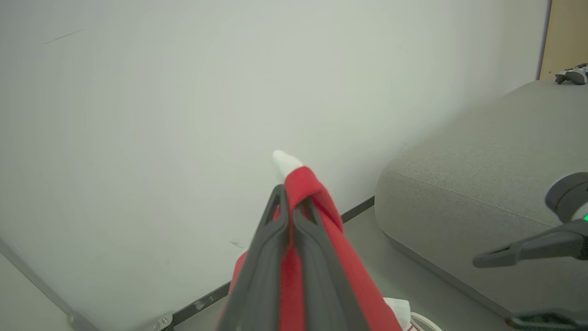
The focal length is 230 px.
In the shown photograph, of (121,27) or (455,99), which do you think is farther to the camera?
(455,99)

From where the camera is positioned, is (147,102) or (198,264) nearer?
(147,102)

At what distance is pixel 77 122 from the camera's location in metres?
0.515

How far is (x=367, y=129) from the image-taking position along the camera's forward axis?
0.915 metres

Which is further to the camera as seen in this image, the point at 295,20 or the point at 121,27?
the point at 295,20

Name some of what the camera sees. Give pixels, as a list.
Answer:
- game controller (572, 74)

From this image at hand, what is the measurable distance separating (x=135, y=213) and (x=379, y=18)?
1.012 m

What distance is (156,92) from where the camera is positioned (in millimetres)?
571

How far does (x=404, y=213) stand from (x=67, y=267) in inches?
36.73

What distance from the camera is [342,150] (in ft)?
2.900

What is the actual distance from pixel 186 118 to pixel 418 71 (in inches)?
36.93

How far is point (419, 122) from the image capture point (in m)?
1.053

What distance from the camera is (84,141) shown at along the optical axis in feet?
1.737

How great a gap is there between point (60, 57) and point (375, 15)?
3.014 ft

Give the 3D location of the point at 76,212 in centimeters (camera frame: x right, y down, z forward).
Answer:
(-55.3, 13.5, 55.3)

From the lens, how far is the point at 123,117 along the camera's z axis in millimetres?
553

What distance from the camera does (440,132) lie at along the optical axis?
76.6 cm

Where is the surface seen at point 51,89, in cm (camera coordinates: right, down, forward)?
(-54.6, -15.8, 47.9)
